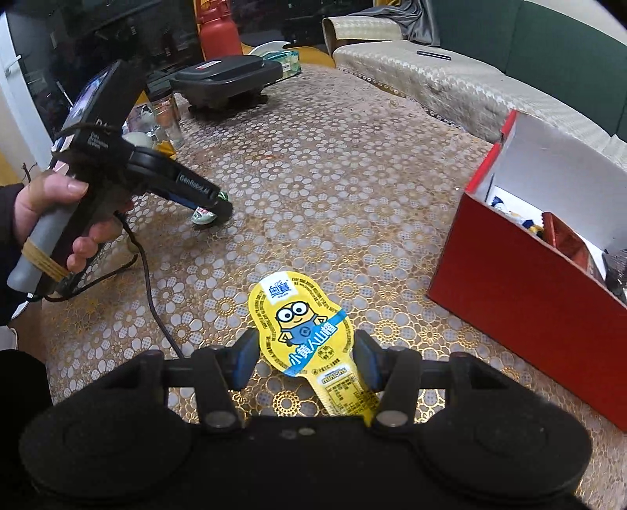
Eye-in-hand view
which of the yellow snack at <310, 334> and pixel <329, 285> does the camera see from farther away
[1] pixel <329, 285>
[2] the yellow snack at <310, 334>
1
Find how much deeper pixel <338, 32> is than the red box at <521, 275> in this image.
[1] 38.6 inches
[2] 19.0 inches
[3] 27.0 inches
1
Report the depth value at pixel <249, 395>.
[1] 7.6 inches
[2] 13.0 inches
1
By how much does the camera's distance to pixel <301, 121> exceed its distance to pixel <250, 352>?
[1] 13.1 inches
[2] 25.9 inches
1
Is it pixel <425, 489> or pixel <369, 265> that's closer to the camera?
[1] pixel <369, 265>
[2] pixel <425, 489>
2
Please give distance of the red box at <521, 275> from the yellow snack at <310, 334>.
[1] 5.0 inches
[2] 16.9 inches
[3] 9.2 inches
1
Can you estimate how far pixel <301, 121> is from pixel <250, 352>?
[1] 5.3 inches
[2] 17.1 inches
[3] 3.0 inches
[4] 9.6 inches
2
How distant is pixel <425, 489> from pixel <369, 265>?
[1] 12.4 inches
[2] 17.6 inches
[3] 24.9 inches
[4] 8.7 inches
4
